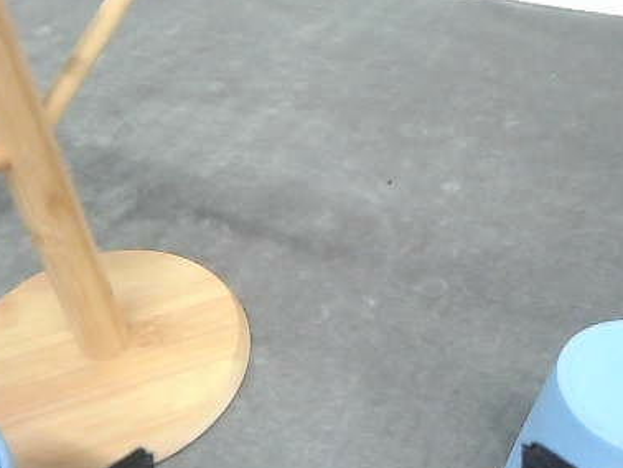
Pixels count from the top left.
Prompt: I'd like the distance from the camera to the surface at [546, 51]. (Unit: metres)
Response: 0.63 m

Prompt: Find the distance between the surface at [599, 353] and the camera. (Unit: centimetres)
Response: 25 cm

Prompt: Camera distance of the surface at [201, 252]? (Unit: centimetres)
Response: 47 cm

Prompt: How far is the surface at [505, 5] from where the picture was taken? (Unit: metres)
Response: 0.70 m

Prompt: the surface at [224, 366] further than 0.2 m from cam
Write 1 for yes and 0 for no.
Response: 1

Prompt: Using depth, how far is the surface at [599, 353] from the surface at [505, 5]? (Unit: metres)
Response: 0.52 m

